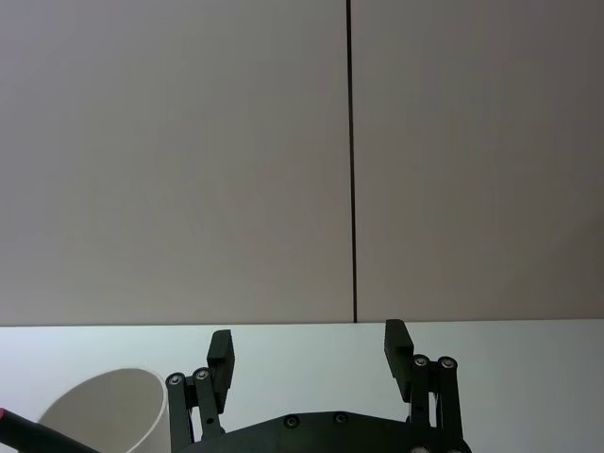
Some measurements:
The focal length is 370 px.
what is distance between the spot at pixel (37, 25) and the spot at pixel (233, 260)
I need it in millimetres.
About 326 mm.

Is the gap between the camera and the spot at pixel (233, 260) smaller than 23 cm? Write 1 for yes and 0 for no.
0

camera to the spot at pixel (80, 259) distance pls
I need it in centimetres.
About 49.2 cm.

